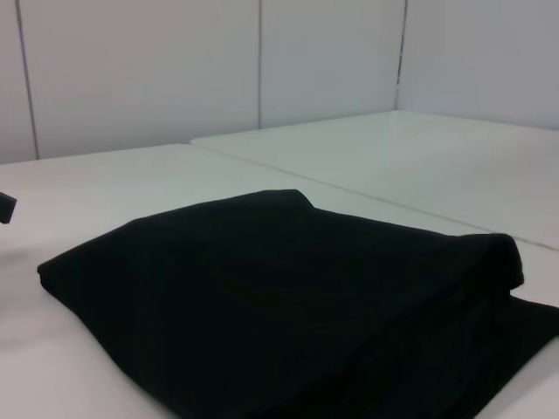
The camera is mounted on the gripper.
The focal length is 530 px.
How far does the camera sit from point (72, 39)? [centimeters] Approximately 77.9 centimeters
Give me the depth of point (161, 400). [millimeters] Approximately 267 millimeters
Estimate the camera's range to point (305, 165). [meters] Approximately 0.731 meters
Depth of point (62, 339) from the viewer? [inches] Approximately 12.3 inches
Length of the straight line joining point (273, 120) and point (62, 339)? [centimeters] Approximately 77.1 centimeters
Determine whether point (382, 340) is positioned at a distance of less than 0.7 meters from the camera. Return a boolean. True
